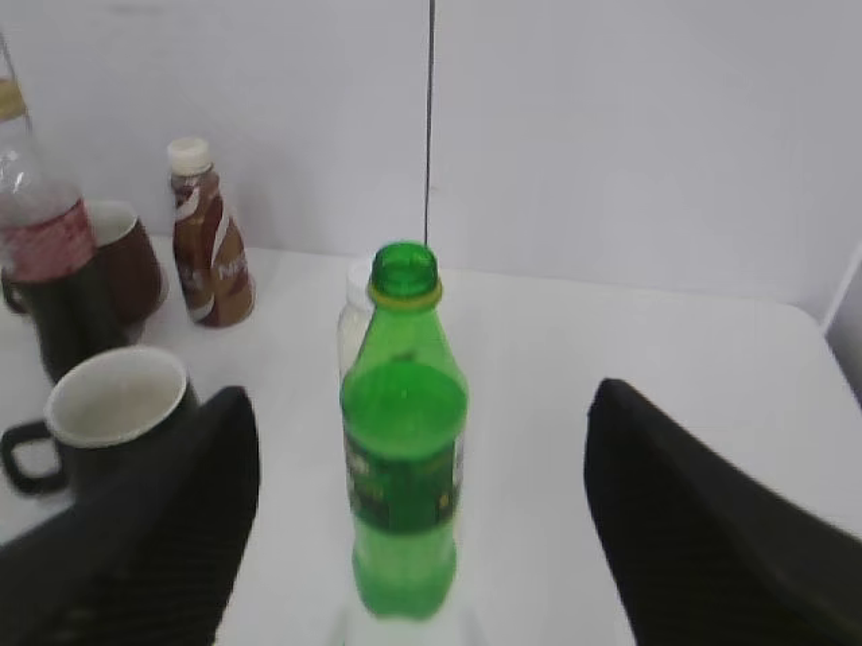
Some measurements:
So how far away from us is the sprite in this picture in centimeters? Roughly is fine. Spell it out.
twenty-eight centimetres
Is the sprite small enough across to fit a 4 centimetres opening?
no
